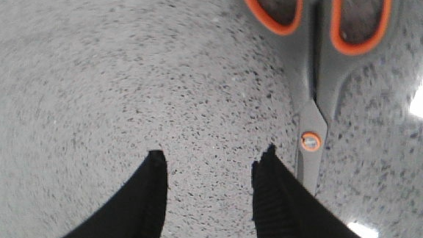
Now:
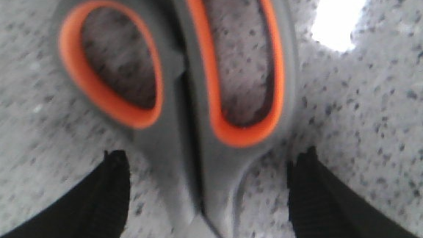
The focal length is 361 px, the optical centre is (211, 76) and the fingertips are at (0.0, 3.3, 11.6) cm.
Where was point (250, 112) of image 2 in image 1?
[360, 34]
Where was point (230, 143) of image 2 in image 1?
[342, 52]
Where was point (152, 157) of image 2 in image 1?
[284, 59]
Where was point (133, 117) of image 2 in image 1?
[276, 30]
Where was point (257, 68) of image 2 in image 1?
[371, 3]
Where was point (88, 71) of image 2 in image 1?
out of view
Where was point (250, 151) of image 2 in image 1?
[355, 60]
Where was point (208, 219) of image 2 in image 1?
[317, 103]
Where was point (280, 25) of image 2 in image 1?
out of view
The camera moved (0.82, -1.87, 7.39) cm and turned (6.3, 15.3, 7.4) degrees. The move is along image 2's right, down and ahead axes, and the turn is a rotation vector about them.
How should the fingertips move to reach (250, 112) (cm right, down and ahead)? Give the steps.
In image 1: (360, 34)
Lens distortion: small
With the camera's turn undone = (360, 34) rotated by (-6.3, -15.3, -7.4) degrees = (252, 64)
Shift in y = 64 − 112 = -48 px
Pixels from centre = 64 − 76 = -12 px
Depth = (focal length × move down − pixels from centre × move ahead) / shift = (361 × (-1.87) − (-12) × 7.39) / (-48) = (-675.07 − (-88.68)) / (-48) = -586.39 / (-48) = 12.2 cm
Right of the camera = (x − centre x) × depth / focal length = (250 − 211) × 12.2 / 361 = 1.3 cm
Down from the camera = (y − centre y) × depth / focal length = (112 − 76) × 12.2 / 361 = 1.2 cm
Offset = (right, down, depth) − fingertips = (1.3, 1.2, 12.2) − (0.0, 3.3, 11.6) = (1.3, -2.1, 0.6) cm
Is that point where the fingertips would close? maybe
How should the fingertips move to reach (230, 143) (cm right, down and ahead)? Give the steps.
In image 1: (342, 52)
Lens distortion: small
With the camera's turn undone = (342, 52) rotated by (-6.3, -15.3, -7.4) degrees = (239, 82)
Shift in y = 82 − 143 = -61 px
Pixels from centre = 82 − 76 = 6 px
Depth = (focal length × move down − pixels from centre × move ahead) / shift = (361 × (-1.87) − 6 × 7.39) / (-61) = (-675.07 − 44.34) / (-61) = -719.41 / (-61) = 11.8 cm
Right of the camera = (x − centre x) × depth / focal length = (230 − 211) × 11.8 / 361 = 0.6 cm
Down from the camera = (y − centre y) × depth / focal length = (143 − 76) × 11.8 / 361 = 2.2 cm
Offset = (right, down, depth) − fingertips = (0.6, 2.2, 11.8) − (0.0, 3.3, 11.6) = (0.6, -1.1, 0.2) cm
Is that point where the fingertips would close? maybe
